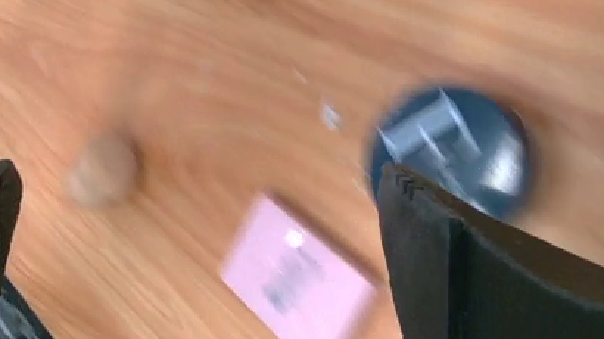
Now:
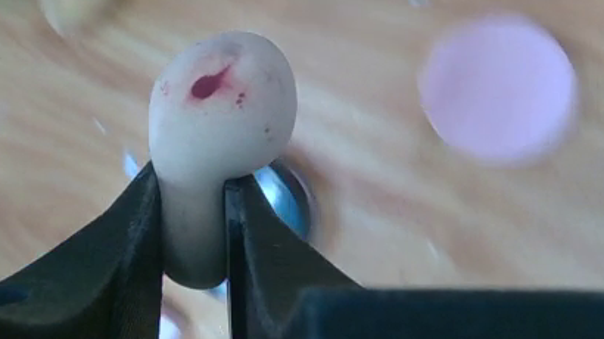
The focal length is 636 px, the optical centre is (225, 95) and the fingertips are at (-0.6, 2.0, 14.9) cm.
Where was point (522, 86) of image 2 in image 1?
out of view
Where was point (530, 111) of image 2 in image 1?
out of view
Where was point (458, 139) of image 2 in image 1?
out of view
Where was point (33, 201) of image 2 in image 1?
[229, 152]
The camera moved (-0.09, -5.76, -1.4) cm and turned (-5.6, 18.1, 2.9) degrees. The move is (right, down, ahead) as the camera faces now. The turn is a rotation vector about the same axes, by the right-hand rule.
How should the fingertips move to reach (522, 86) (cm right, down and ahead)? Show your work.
Same point in image 1: out of view, so can't triangulate
Depth by eye ≈ 23.3 cm
Right of the camera = (x - centre x) * depth / focal length = (522 - 225) * 23.3 / 636 = 10.9 cm
Down from the camera = (y - centre y) * depth / focal length = (86 - 95) * 23.3 / 636 = -0.3 cm
From the fingertips = (right, down, depth) - fingertips = (10.9, -0.3, 23.3) - (-0.6, 2.0, 14.9) = (11.5, -2.3, 8.4) cm
Between the fingers? no
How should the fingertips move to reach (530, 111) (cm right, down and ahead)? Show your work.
Same point in image 1: out of view, so can't triangulate
Depth by eye ≈ 23.2 cm
Right of the camera = (x - centre x) * depth / focal length = (530 - 225) * 23.2 / 636 = 11.1 cm
Down from the camera = (y - centre y) * depth / focal length = (111 - 95) * 23.2 / 636 = 0.6 cm
From the fingertips = (right, down, depth) - fingertips = (11.1, 0.6, 23.2) - (-0.6, 2.0, 14.9) = (11.7, -1.4, 8.3) cm
Between the fingers? no
